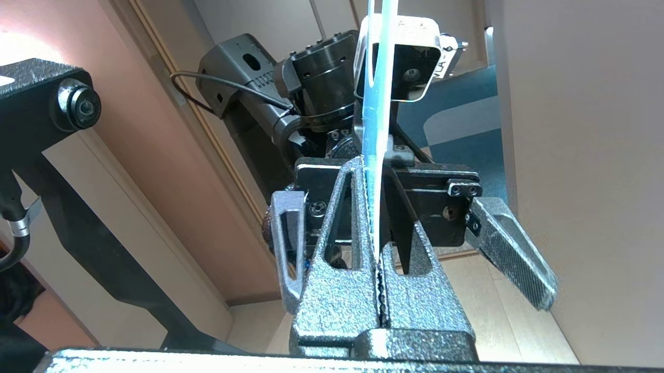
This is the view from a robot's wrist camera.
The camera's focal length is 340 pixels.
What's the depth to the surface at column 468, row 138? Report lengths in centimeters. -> 192.8
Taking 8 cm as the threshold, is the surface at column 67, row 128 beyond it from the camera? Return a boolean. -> true
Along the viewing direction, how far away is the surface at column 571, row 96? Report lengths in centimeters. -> 57.9
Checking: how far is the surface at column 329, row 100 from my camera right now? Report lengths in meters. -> 0.264
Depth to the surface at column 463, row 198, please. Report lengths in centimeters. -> 20.0
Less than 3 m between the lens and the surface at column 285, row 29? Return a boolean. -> true
